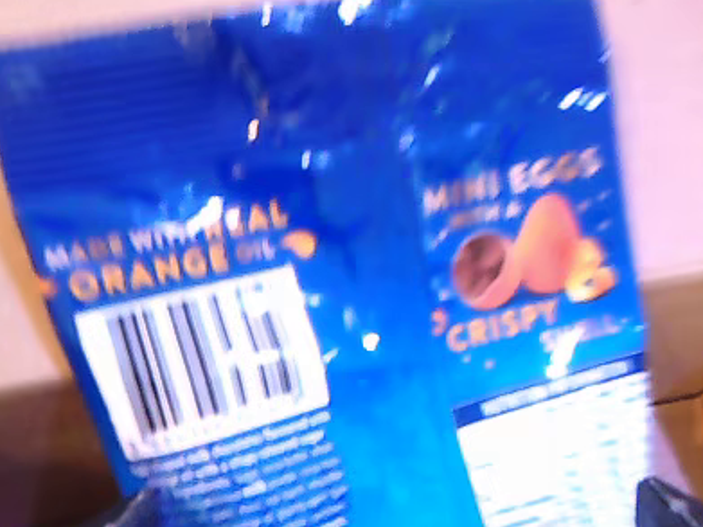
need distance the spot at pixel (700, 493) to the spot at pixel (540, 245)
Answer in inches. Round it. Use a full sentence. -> Taking depth into account, the spot at pixel (700, 493) and the spot at pixel (540, 245) are 4in apart.
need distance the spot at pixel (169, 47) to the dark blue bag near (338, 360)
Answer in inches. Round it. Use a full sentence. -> Taking depth into account, the spot at pixel (169, 47) and the dark blue bag near (338, 360) are 2in apart.
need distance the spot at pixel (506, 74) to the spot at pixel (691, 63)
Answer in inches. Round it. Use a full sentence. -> Taking depth into account, the spot at pixel (506, 74) and the spot at pixel (691, 63) are 2in apart.
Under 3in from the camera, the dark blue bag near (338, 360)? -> nope
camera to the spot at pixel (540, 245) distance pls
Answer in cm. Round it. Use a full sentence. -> The spot at pixel (540, 245) is at a depth of 15cm.
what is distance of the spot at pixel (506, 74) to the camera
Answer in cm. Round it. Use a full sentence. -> In camera coordinates, the spot at pixel (506, 74) has a depth of 15cm.
